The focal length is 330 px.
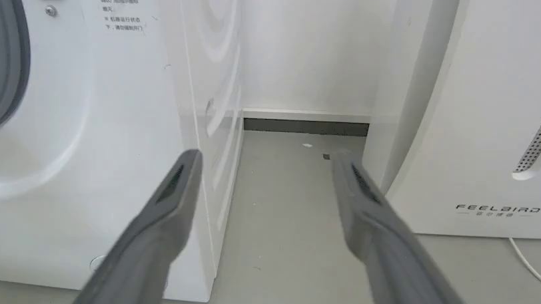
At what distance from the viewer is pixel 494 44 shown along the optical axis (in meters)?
0.393

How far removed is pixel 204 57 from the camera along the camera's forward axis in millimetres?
394

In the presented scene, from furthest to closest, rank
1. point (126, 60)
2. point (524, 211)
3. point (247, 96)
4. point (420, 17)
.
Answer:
1. point (247, 96)
2. point (524, 211)
3. point (420, 17)
4. point (126, 60)

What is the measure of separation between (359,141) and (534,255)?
1.453 ft

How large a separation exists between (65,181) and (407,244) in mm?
389

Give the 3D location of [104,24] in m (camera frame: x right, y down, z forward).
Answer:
(-0.130, -0.101, 0.250)

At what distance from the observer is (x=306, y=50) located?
2.571 ft

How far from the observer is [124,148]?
328 millimetres

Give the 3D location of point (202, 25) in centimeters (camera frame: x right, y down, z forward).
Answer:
(-7.8, -14.6, 37.2)

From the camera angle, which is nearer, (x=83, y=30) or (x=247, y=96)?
(x=83, y=30)

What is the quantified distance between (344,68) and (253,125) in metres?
0.302

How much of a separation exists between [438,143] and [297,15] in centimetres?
42.5

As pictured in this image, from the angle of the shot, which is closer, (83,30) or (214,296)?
(83,30)

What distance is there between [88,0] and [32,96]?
5.71 inches

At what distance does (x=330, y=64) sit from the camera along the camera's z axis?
80.1 centimetres

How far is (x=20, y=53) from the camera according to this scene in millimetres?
290

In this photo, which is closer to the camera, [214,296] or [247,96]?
[214,296]

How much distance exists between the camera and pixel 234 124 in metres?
0.711

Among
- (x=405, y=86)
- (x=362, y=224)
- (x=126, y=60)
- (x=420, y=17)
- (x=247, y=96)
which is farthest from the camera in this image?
(x=247, y=96)

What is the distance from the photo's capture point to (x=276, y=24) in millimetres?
750

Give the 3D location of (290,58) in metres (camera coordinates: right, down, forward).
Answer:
(0.049, -0.230, 0.798)

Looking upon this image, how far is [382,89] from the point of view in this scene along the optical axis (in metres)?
0.624

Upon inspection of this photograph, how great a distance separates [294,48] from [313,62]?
0.058 meters
